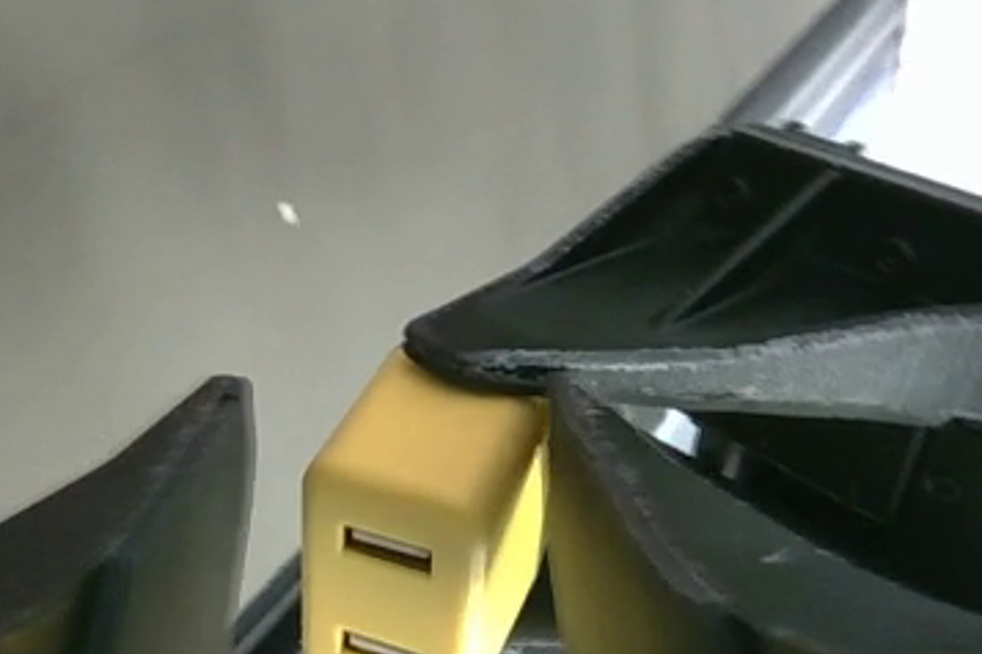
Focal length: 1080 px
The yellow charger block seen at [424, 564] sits 2 cm from the gripper's fingertips.
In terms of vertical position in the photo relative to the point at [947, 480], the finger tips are further up.
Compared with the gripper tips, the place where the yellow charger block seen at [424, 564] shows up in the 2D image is lower.
